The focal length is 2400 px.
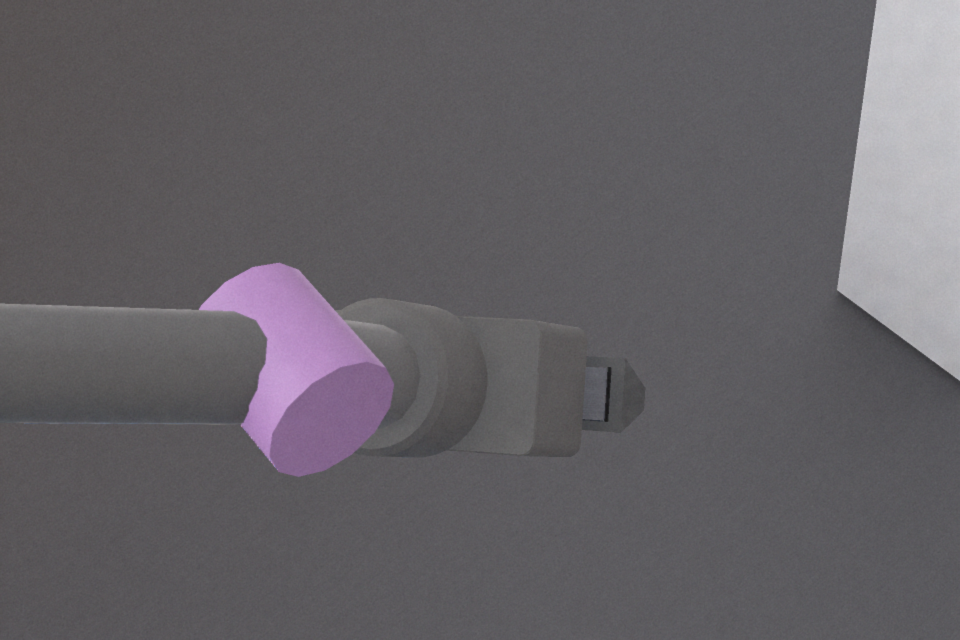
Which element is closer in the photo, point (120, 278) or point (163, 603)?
point (163, 603)

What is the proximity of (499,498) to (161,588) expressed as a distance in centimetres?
31.8

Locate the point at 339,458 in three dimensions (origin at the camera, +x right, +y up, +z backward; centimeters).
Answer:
(-5.2, -5.2, -89.4)

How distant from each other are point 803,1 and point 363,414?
1823 mm

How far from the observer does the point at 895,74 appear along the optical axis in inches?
82.53

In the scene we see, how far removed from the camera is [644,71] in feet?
8.40

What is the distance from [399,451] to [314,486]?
1.29 metres

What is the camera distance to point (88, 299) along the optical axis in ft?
7.81

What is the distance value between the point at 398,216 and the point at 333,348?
157.9cm

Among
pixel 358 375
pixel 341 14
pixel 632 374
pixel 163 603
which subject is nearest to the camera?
pixel 358 375

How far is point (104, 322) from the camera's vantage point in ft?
2.76

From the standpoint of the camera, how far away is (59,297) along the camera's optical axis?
7.814 ft

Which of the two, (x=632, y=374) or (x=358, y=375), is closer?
(x=358, y=375)

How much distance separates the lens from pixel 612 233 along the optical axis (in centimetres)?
241.6

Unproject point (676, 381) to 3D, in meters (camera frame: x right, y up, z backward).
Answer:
(0.188, -0.059, -2.295)

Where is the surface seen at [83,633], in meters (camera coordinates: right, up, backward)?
(-0.352, -0.278, -2.133)

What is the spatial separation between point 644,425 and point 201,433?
418mm

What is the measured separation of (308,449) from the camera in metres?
0.88

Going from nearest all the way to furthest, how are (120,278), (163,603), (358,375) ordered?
1. (358,375)
2. (163,603)
3. (120,278)

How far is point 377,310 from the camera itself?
955 mm

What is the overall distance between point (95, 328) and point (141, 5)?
1859mm

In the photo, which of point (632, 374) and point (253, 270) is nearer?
point (253, 270)

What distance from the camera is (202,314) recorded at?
34.08 inches
